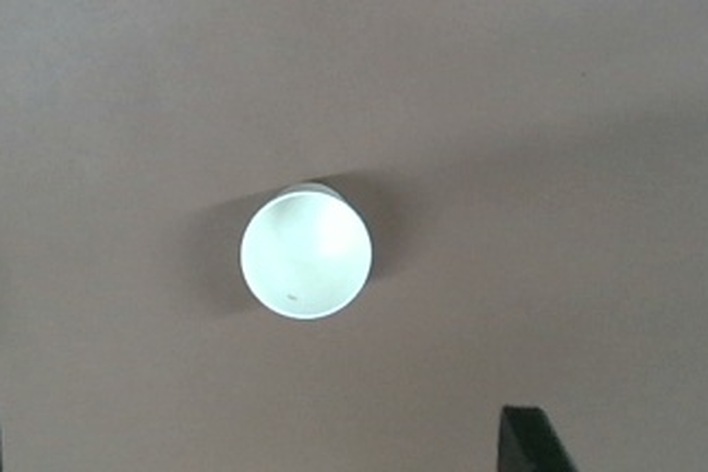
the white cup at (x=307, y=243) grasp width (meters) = 0.08
